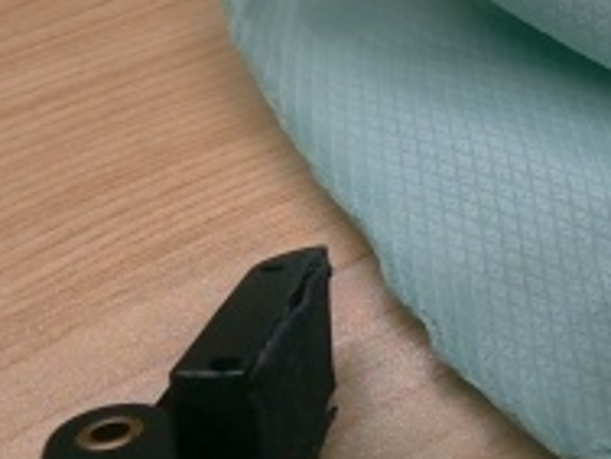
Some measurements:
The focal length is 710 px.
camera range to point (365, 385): 4.2 inches.
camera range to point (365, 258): 4.2 inches.
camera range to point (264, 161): 5.2 inches.
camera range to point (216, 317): 3.1 inches.
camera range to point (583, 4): 4.2 inches.
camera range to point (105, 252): 5.1 inches.
